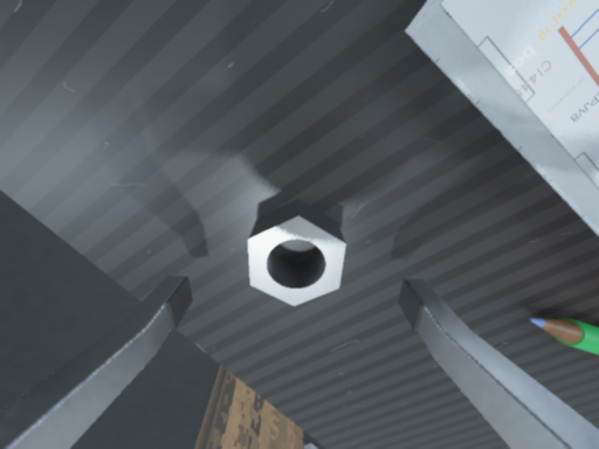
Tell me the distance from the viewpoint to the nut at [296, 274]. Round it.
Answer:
11 cm
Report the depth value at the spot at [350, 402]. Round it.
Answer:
18 cm
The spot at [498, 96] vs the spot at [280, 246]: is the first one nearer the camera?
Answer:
yes
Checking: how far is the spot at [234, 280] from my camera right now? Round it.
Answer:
13 cm
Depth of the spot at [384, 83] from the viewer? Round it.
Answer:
9 cm
